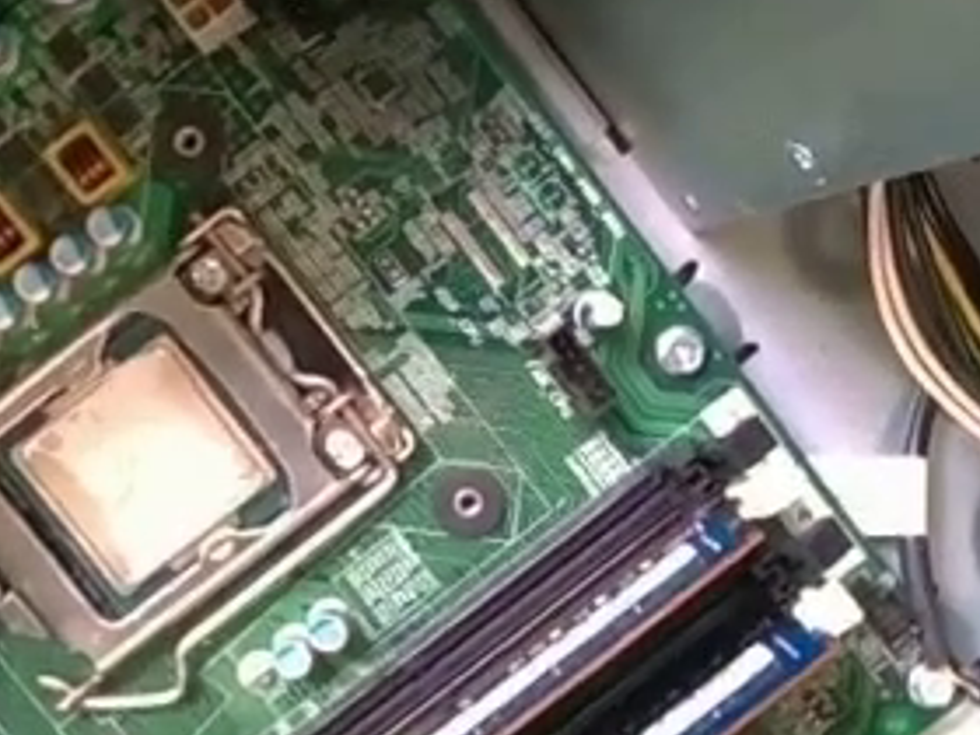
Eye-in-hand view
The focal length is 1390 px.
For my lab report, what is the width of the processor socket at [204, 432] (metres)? Approximately 0.046 metres.
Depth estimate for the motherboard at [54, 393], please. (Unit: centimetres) It's roughly 22.3 centimetres from the lens.
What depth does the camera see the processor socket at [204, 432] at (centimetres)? Its depth is about 22.3 centimetres.
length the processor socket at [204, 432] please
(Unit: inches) 2.7 inches.
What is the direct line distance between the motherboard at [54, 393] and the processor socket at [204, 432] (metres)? I get 0.025 metres.
